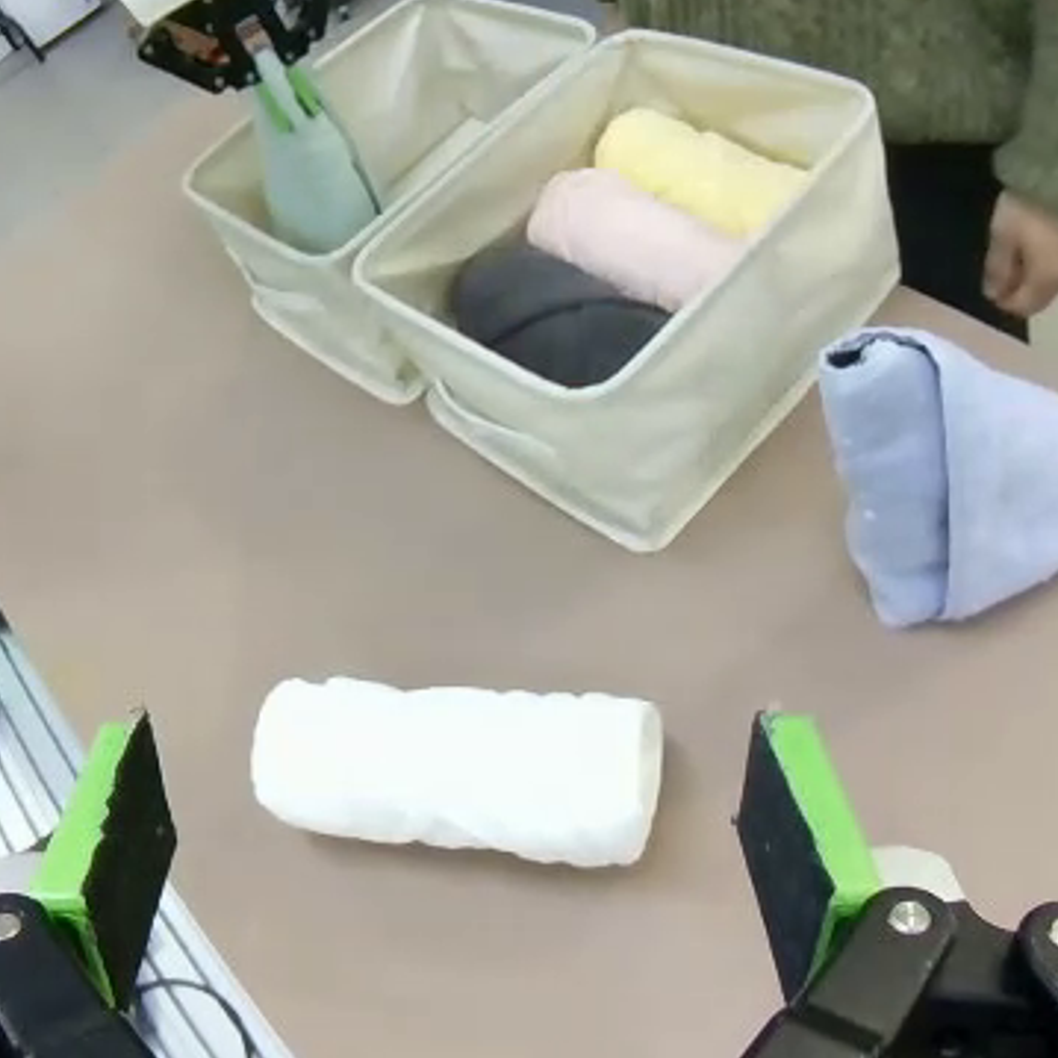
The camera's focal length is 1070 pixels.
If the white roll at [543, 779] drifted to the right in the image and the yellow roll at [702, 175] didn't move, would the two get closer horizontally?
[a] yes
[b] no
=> a
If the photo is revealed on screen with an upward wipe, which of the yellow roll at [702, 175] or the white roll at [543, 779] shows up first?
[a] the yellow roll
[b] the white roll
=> b
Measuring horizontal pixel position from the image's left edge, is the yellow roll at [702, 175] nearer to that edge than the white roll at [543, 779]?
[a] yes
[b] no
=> b
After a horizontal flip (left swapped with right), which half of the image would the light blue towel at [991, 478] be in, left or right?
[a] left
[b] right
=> a
